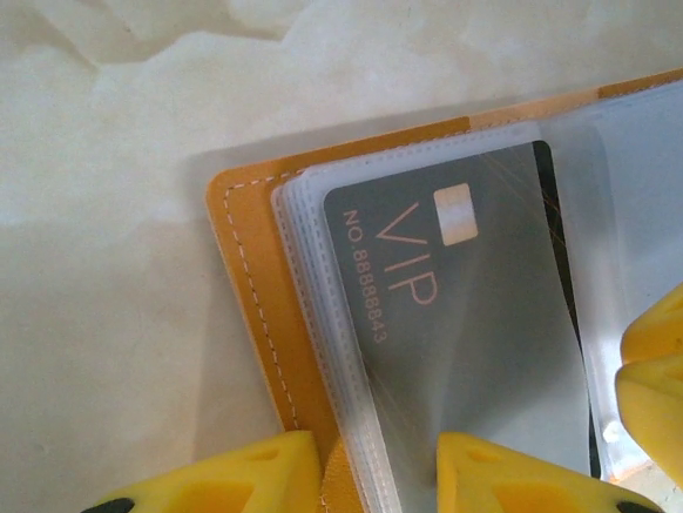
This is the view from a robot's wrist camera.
<question>Is the hand placed to the left of the card holder at (252, 304)?</question>
<answer>nope</answer>
<question>Which way across the photo must the card holder at (252, 304) be dragged so that it reaches the dark VIP credit card at (470, 304)? Answer right or left.</question>
<answer>right</answer>
<question>Quick question: up or down in the image to get the gripper away from the card holder at (252, 304)?</question>
<answer>down</answer>
